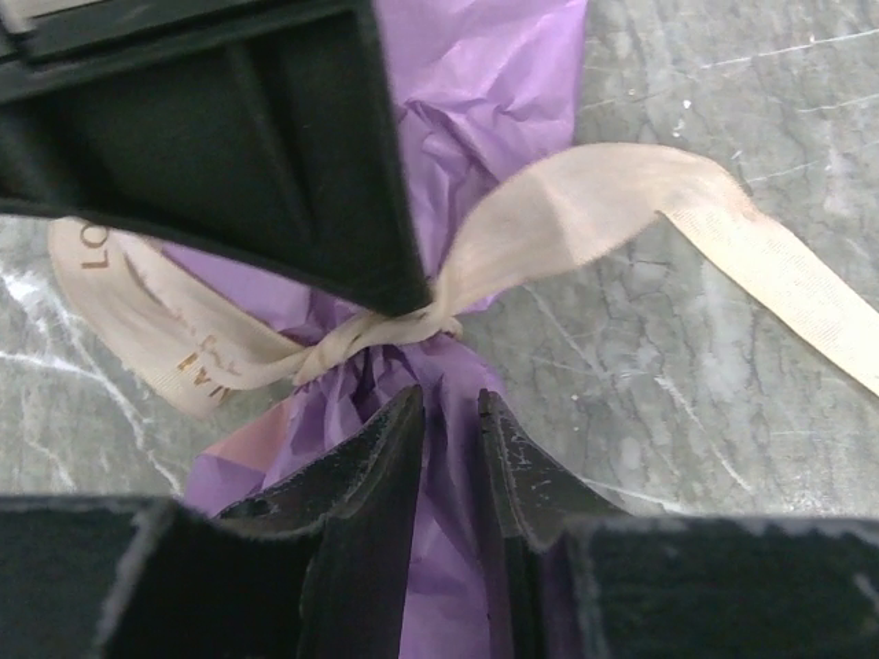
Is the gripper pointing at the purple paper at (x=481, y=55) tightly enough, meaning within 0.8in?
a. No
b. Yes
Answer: a
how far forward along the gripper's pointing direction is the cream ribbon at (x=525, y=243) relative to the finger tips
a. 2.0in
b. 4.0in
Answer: a
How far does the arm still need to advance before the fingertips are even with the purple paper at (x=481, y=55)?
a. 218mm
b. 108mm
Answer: b
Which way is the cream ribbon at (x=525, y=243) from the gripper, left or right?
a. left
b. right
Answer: b
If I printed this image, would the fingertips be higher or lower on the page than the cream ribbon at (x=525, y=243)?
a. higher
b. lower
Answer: b
